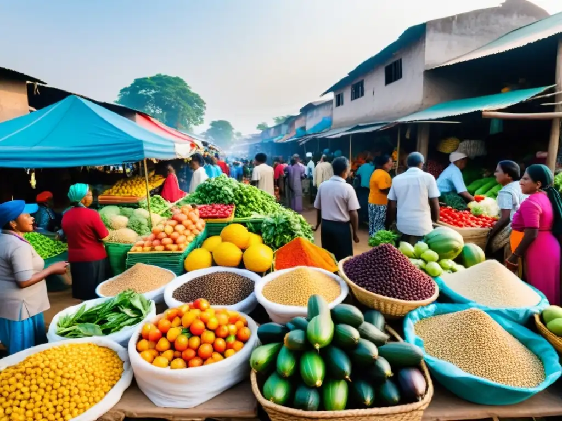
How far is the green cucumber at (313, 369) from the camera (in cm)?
155.0
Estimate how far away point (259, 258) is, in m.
3.23
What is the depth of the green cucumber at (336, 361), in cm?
158.4
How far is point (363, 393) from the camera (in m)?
1.55
